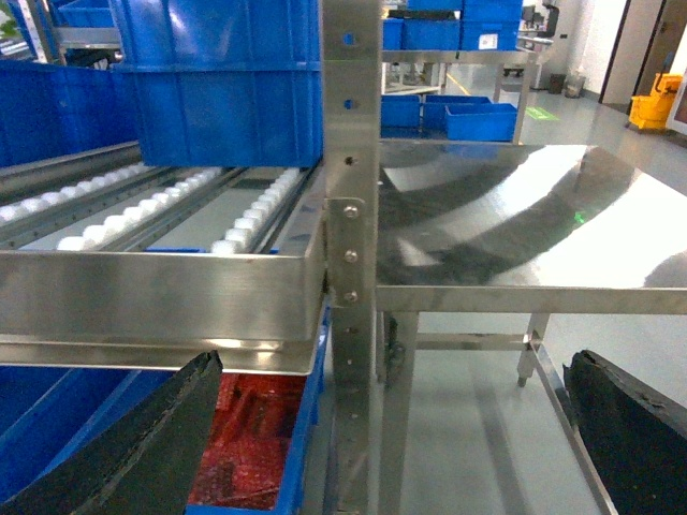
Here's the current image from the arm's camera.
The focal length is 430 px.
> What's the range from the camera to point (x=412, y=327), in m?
0.551 meters.
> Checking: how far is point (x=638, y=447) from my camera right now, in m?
0.078 meters.
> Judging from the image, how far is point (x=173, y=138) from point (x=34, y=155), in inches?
8.8 inches.
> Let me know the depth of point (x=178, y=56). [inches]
27.4 inches.
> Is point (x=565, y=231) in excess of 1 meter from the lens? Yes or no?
No.
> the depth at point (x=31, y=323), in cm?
32.1 centimeters.
